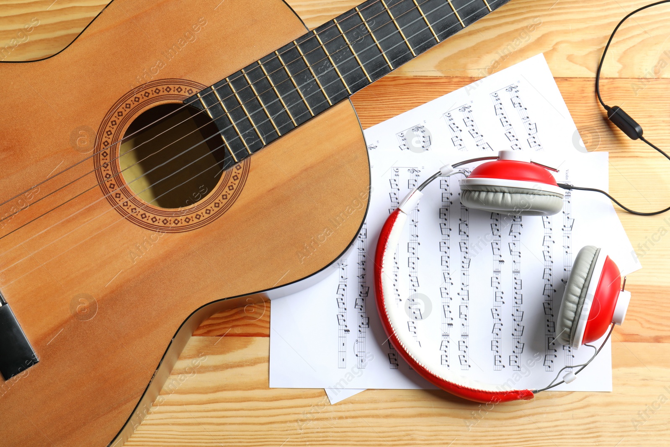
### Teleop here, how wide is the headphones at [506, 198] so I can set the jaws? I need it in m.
0.200

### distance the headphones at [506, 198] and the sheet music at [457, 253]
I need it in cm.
8.0

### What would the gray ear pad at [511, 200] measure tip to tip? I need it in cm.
8.2

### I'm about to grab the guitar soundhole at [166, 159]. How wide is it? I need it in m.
0.104

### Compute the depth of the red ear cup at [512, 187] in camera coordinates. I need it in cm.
45.6

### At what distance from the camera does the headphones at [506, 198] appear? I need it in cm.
46.0

